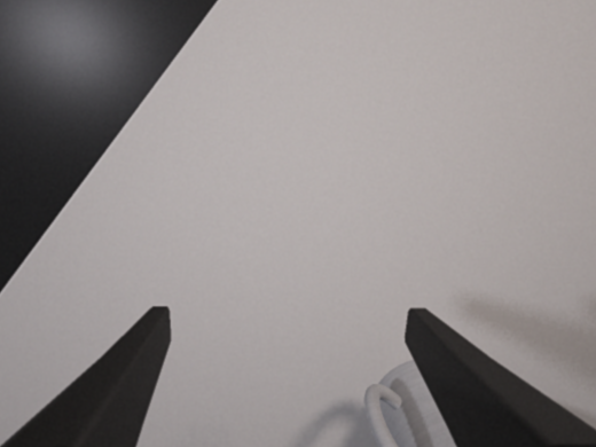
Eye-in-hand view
Query: What depth would a depth sensor at the camera report for pixel (x=378, y=69)?
1: 38.3 cm 2: 23.1 cm
Result: 2
Query: Along the optical axis, what's the offset from pixel (x=282, y=85) to pixel (x=230, y=366)?
1: 2.2 cm 2: 1.3 cm 3: 3.7 cm 4: 6.2 cm
Result: 4
Query: Camera-to-pixel (x=580, y=329) range?
1: 30.2 cm 2: 56.2 cm
Result: 1
Query: For this image, is pixel (x=246, y=417) less than 70 cm away from the camera?
1: Yes 2: No
Result: 1
